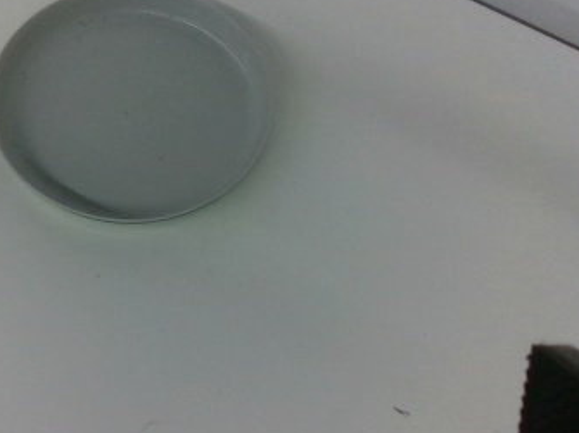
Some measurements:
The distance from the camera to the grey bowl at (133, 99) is 51.8 cm.
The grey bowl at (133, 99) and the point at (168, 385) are 19.3 cm apart.
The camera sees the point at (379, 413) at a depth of 46.2 cm.
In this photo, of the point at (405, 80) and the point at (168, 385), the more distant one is the point at (405, 80).
